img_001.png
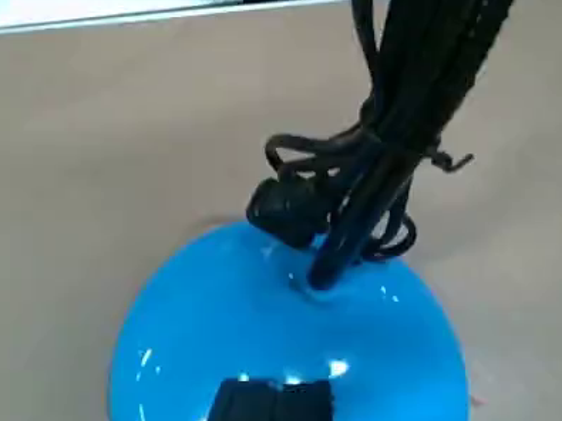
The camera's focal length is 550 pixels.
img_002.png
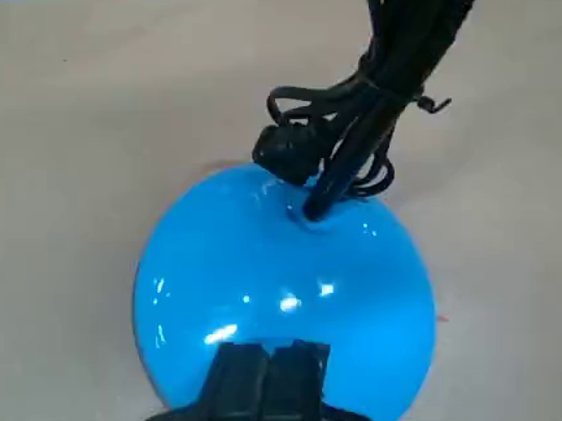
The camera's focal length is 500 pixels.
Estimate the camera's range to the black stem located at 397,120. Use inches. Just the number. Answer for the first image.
5.1
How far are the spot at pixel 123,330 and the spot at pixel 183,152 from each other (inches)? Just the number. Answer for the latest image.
3.6
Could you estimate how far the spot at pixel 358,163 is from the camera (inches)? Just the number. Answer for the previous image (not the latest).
6.0
